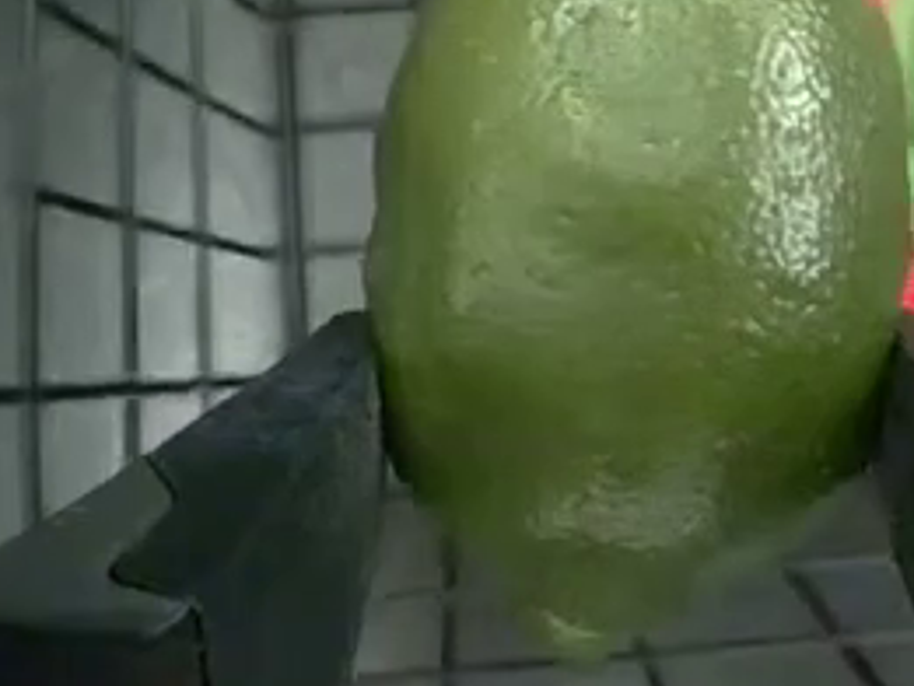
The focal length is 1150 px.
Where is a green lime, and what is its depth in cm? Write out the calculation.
Position in the image: (639, 225)
Opposite edges: (381, 217), (900, 273)
Size in pixels = sqrt((900 - 381)**2 + (273 - 217)**2) = 522 px
True size ~ 4.6 cm
Distance from the camera = focal length * true size / size in pixels = 1150 * 4.6 / 522 = 10.1 cm
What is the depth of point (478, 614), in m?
0.223
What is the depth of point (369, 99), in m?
0.238
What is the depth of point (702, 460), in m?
0.096
